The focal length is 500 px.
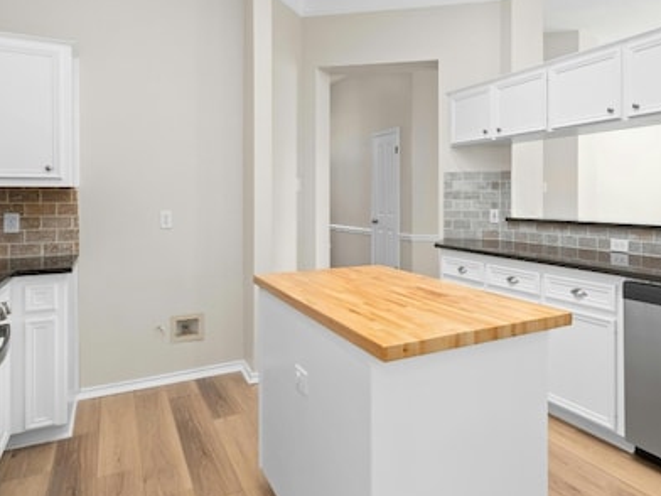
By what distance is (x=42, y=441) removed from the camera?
2.85m

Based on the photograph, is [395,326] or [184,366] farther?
[184,366]

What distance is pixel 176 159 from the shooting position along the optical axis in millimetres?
3514

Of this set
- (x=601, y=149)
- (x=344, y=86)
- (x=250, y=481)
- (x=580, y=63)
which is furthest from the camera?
(x=344, y=86)

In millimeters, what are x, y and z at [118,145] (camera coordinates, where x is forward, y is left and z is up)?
(3369, 1322, 664)

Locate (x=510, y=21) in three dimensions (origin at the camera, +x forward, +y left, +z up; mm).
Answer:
(3686, -1436, 1814)

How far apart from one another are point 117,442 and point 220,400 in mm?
627

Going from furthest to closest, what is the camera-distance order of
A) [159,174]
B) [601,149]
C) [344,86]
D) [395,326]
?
[344,86] → [601,149] → [159,174] → [395,326]

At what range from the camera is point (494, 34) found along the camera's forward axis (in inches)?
150

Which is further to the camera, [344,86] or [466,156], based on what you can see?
[344,86]

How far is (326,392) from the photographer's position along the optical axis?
153cm

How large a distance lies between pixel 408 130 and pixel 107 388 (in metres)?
3.77

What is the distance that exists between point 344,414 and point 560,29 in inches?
201

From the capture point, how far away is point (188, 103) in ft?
11.5

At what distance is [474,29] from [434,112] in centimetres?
128

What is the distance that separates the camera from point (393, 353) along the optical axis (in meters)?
1.18

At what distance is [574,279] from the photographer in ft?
8.16

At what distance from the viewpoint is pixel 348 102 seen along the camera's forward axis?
6941 millimetres

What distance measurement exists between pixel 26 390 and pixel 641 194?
6.30 metres

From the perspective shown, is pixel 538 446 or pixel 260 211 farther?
pixel 260 211

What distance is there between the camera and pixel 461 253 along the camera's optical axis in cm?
344

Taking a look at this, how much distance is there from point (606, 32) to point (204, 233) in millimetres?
4692

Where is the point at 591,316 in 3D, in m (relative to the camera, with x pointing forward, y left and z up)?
(2.40, -1.34, -0.35)
